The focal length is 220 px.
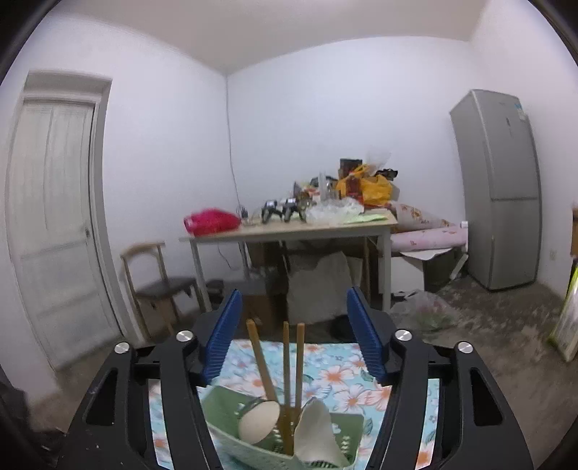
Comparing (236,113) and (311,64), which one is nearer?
(311,64)

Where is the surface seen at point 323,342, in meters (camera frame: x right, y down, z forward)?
(0.170, 0.630, 1.232)

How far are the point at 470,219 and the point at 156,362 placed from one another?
87.62 inches

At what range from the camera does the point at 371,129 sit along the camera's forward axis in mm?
1875

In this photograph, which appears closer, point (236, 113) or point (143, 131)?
point (143, 131)

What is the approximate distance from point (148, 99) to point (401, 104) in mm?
2345

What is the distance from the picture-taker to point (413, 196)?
1.845m

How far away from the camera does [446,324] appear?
1.074m

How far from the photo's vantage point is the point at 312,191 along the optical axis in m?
1.835

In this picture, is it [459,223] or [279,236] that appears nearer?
[279,236]

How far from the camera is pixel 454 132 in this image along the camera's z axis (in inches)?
61.44

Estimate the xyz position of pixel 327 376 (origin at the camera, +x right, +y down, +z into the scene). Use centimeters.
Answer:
(6.0, 26.6, 36.4)

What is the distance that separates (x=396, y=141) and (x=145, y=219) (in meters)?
2.272

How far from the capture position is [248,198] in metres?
2.499

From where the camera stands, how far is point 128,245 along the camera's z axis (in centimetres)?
127.5

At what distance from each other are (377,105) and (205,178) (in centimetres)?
188.7

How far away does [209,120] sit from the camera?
2117mm

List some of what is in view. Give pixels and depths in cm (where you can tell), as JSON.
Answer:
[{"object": "cluttered desk", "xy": [289, 231], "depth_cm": 100.9}, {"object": "pale spoon", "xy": [258, 421], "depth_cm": 15.7}, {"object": "door", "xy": [54, 209]}, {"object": "grey fridge", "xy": [501, 188]}, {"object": "red bag", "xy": [212, 221], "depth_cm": 120.4}]
